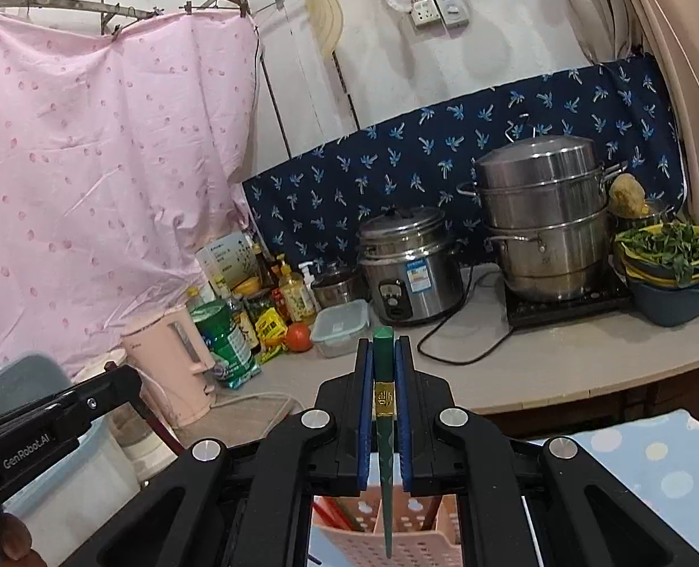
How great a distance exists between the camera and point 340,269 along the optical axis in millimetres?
1138

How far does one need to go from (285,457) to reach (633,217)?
0.86 meters

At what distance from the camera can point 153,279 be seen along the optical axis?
85.9 cm

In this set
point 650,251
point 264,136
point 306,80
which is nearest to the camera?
point 650,251

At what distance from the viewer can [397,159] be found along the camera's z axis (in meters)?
0.99

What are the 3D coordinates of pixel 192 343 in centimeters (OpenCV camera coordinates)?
(-33.9, 13.1, 70.1)

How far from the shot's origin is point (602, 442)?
0.37 m

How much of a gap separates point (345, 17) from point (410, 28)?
0.24m

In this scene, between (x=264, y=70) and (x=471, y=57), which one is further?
(x=264, y=70)

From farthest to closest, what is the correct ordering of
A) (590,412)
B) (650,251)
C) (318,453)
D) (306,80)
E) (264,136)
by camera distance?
(264,136)
(306,80)
(590,412)
(650,251)
(318,453)

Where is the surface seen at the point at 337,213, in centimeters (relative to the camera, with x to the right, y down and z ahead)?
(-4.1, -23.1, 115.3)

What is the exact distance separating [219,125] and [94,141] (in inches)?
18.15

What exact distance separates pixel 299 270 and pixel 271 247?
0.14m

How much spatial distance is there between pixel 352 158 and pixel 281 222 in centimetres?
36.7

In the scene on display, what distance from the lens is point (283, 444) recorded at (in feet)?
0.23

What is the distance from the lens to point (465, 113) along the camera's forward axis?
0.86m

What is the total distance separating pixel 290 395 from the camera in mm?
719

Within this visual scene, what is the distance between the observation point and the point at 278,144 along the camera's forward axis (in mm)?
1225

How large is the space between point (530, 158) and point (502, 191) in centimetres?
9.2

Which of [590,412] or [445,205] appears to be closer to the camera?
[590,412]

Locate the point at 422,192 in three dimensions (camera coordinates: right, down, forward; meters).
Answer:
(0.214, -0.269, 1.008)

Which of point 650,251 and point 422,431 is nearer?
point 422,431

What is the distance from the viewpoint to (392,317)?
2.843 ft
